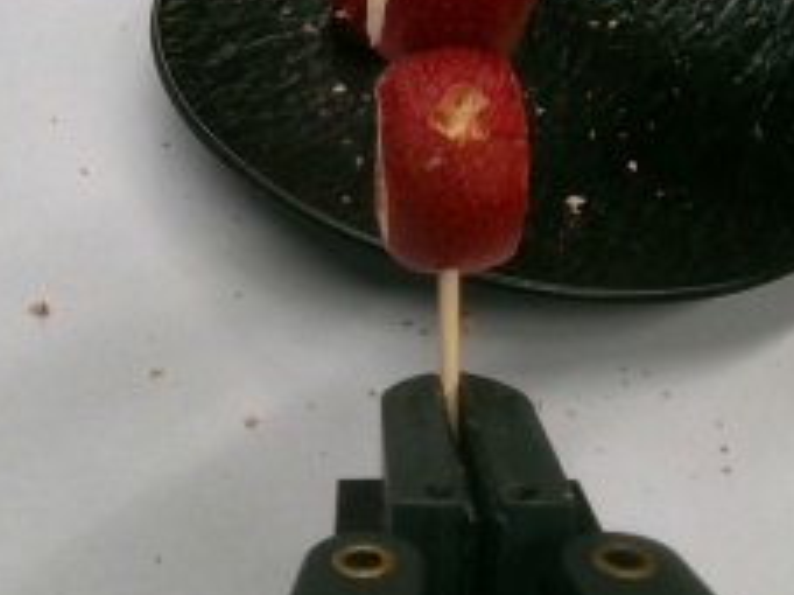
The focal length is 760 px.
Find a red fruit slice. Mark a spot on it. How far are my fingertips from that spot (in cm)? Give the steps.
Where the fingertips would meet: at (436, 446), depth ~ 11.4 cm
Red fruit slice: at (449, 106), depth ~ 8.8 cm
Ahead = object depth - fingertip depth = 8.8 - 11.4 = -2.6 cm
Right of the fingertips ~ -0.1 cm
Down from the fingertips ~ -4.1 cm
Straight-line distance = sqrt(ahead**2 + right**2 + down**2) = sqrt((-2.6)**2 + (-0.1)**2 + (-4.1)**2) = 4.9 cm
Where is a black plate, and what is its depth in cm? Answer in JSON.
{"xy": [708, 106], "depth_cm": 22.5}
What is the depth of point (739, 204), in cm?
19.4
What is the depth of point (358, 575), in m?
0.070
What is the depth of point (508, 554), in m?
0.076
